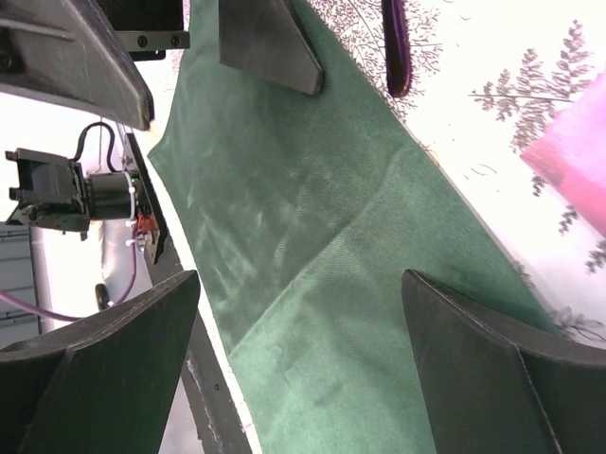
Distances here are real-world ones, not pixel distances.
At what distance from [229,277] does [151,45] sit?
169 millimetres

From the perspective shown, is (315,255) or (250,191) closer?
(315,255)

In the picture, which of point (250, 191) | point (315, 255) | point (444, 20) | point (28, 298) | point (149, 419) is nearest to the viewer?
point (149, 419)

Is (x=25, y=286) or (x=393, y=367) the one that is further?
(x=25, y=286)

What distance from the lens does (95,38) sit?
11.3cm

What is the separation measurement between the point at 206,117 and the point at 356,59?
171 millimetres

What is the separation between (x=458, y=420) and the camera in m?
0.097

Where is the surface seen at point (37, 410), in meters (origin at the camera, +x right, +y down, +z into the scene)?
(-0.044, 0.030, 0.061)

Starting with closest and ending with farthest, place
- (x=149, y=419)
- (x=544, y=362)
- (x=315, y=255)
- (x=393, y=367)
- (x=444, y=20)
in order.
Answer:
(x=544, y=362)
(x=149, y=419)
(x=444, y=20)
(x=393, y=367)
(x=315, y=255)

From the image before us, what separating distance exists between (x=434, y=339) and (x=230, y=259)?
200 mm

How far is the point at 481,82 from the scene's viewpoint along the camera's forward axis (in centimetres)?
12.2

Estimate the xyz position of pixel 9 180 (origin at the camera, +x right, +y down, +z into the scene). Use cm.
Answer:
(-30.5, -5.3, 38.2)

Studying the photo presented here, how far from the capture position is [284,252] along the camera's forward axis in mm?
227

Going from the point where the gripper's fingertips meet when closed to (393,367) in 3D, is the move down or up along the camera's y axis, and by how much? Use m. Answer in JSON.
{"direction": "down", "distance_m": 0.042}

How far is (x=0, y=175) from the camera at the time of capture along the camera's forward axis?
1.239 ft

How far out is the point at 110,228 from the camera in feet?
2.501

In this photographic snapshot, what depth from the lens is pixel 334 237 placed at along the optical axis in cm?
18.8

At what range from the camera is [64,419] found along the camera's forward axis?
2.65 inches

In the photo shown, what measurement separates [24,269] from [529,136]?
2834 mm

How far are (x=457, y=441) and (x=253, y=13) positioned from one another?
0.203m

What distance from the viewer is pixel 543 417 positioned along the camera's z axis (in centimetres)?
6.3

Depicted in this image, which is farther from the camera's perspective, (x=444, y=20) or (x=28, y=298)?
(x=28, y=298)

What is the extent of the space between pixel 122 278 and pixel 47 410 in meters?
0.717

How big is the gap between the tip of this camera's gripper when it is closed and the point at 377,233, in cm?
4.2

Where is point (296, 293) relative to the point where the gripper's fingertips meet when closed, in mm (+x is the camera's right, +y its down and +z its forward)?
(-2, 18, 70)

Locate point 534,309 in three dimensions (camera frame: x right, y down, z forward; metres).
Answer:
(0.072, 0.024, 0.115)

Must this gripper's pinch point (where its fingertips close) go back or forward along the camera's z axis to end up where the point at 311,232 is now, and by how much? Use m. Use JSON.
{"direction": "forward", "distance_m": 0.054}
